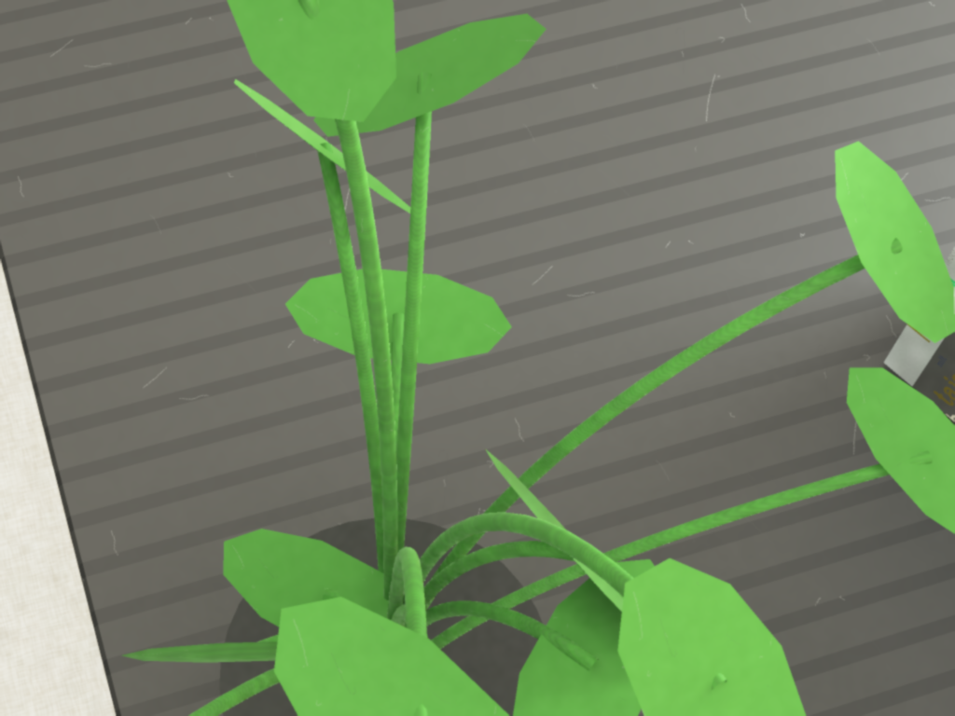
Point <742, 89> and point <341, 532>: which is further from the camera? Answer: In this photo, of point <742, 89> and point <341, 532>, the more distant one is point <742, 89>.
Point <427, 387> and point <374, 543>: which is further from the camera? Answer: In this photo, of point <427, 387> and point <374, 543>, the more distant one is point <427, 387>.
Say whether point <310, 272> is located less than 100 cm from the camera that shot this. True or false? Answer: True.
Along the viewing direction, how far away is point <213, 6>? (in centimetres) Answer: Point <213, 6> is at a depth of 82.2 cm.
